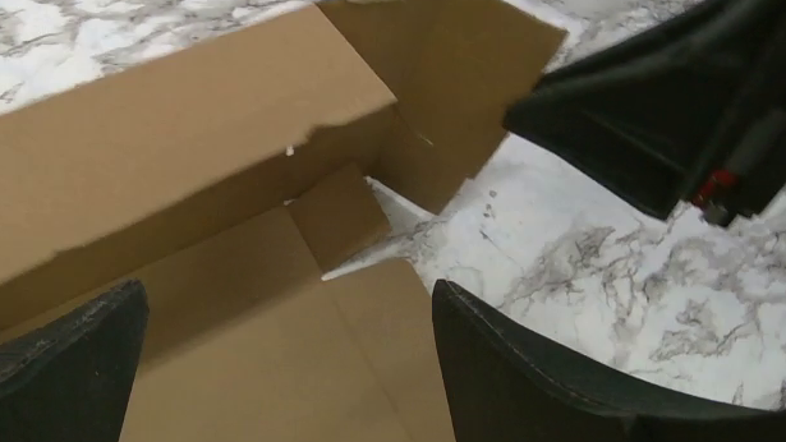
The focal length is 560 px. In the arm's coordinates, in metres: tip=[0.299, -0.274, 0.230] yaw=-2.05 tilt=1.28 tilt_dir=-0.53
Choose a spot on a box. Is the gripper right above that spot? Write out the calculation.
Box: pixel (171, 178)
Spot straight below the gripper: (237, 385)
Offset right in the picture ≈ -0.036 m
Offset up in the picture ≈ 0.042 m
Picture right, in the arm's axes = (cos(yaw), sin(yaw)) = (cos(-2.05), sin(-2.05)) = (-0.461, -0.887)
Picture up, in the arm's axes = (-sin(yaw), cos(yaw)) = (0.887, -0.461)
Move = offset right × picture right + offset up × picture up = -0.036 × (-0.461, -0.887) + 0.042 × (0.887, -0.461) = (0.054, 0.013) m
Goal = tip + move = (0.299, -0.274) + (0.054, 0.013) = (0.353, -0.261) m
Distance to move = √(0.054² + 0.013²) = 0.056 m
Lined up (within 0.02 m)? 0.056 ≥ 0.02, so no
